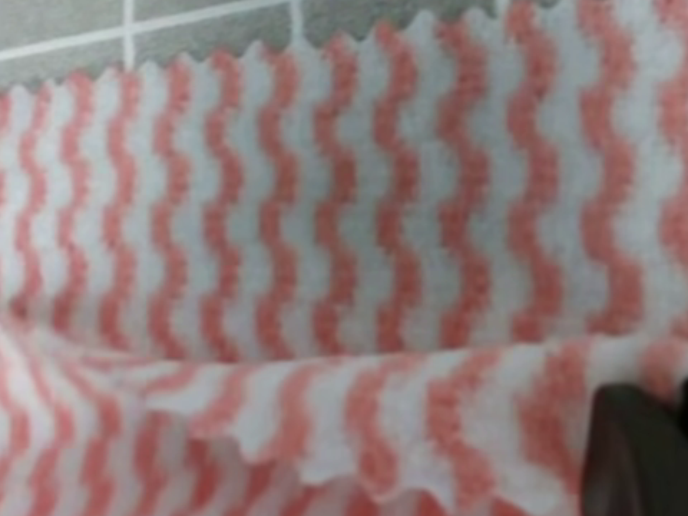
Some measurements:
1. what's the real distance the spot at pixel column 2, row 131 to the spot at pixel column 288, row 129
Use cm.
A string stretched from the spot at pixel column 2, row 131 to the spot at pixel column 288, row 129 would measure 8.7cm.
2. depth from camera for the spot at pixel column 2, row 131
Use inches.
The distance from the camera to the spot at pixel column 2, row 131 is 9.2in.
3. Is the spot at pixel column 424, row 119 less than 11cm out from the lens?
no
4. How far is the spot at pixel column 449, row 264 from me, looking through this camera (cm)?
The spot at pixel column 449, row 264 has a depth from the camera of 17.9cm.
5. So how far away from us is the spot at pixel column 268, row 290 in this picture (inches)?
The camera is separated from the spot at pixel column 268, row 290 by 7.5in.
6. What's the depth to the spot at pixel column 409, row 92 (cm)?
The spot at pixel column 409, row 92 lies at roughly 18.7cm from the camera.
